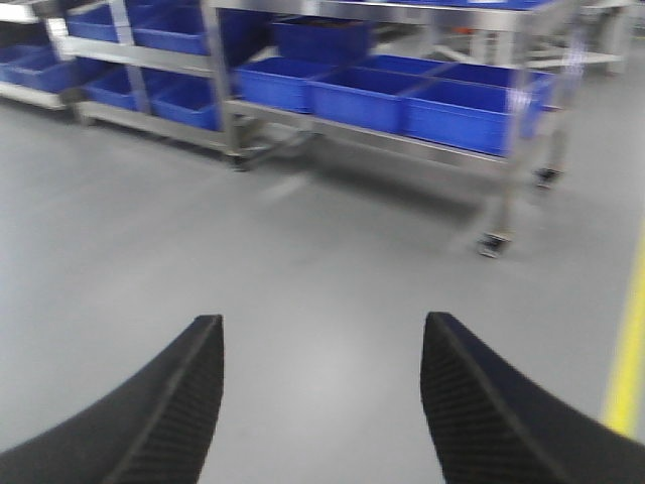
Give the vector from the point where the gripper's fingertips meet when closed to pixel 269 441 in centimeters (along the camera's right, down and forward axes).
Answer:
(-13.5, 51.1, 114.2)

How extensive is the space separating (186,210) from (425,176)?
3.985 feet

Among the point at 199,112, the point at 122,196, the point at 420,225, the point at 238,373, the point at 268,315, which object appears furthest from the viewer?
the point at 199,112

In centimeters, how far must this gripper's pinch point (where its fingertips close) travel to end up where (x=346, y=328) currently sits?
152.4

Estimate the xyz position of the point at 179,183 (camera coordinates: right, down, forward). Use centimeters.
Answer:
(-75.0, -22.3, 261.9)

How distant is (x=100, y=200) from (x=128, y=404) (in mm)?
2629

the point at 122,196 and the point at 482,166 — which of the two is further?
the point at 122,196

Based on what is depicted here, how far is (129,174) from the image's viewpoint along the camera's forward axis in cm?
272.7

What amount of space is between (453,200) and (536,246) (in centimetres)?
48.9

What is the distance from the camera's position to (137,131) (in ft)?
10.778

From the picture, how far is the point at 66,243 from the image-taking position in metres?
2.126

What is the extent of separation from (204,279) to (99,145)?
1.707 meters

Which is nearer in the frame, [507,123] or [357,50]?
[507,123]

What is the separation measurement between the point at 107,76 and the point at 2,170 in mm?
925

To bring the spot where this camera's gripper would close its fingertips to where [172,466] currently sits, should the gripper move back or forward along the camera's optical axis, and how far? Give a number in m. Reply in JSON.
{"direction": "back", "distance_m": 0.038}

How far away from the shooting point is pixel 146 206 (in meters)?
2.395

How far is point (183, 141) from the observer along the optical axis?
122.61 inches

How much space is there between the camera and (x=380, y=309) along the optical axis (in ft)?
5.556

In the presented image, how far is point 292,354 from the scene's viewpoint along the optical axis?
4.975 ft

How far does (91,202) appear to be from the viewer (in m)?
2.458

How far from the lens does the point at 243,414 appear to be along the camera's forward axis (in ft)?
4.375

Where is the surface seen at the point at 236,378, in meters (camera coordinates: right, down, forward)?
(-0.250, 0.440, 1.440)

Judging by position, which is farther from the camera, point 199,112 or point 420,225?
point 199,112

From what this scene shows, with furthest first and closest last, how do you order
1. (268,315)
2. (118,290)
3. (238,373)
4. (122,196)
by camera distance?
(122,196) > (118,290) > (268,315) > (238,373)

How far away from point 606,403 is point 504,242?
72.3cm

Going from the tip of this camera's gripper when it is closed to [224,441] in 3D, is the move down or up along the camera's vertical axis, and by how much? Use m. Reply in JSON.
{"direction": "down", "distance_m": 0.513}

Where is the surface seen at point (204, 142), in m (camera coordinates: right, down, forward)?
(-0.676, -0.471, 2.840)
